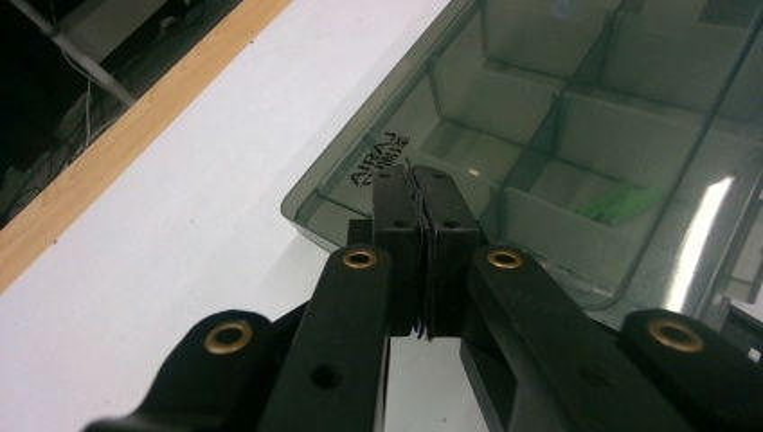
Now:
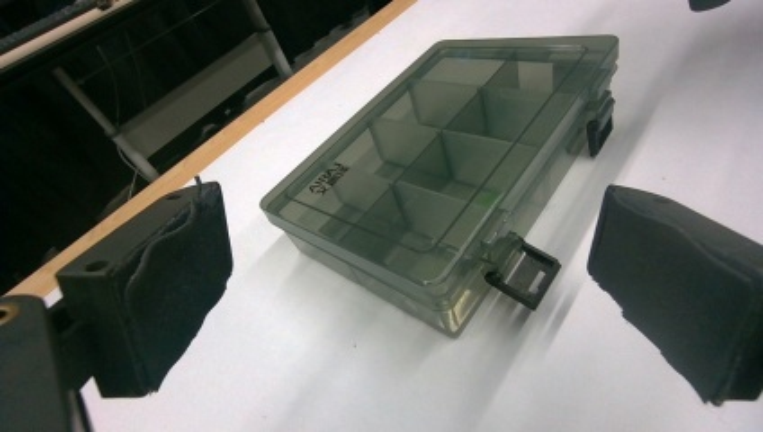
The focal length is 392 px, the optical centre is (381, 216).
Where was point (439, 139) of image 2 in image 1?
[558, 106]
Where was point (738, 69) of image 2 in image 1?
out of view
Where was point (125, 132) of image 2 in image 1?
[65, 29]
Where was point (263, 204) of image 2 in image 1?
[286, 209]
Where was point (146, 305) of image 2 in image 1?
on the gripper
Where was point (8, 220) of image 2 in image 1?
out of view
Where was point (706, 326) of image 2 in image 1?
on the gripper
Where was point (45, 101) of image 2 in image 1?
out of view
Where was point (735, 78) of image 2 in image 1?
out of view
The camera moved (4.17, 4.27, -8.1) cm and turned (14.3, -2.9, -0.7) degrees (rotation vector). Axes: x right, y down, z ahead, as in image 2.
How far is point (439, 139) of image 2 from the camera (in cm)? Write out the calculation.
Match in image 1: (558, 106)
Lens distortion: small
With the camera's turn undone = (558, 106) rotated by (-14.3, 2.9, 0.7) degrees = (576, 207)
Disparity in x = 576 - 439 = 137 px
Pixels from centre = 576 - 381 = 195 px
Depth = (focal length * move right - pixels from centre * move ahead) / disparity = (392 * 4.17 - 195 * (-8.1)) / 137 = (1634.64 - (-1579.5)) / 137 = 3214.14 / 137 = 23.5 cm
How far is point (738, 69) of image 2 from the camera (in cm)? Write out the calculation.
Match in image 1: out of view, so can't triangulate
Estimated depth: about 25.2 cm
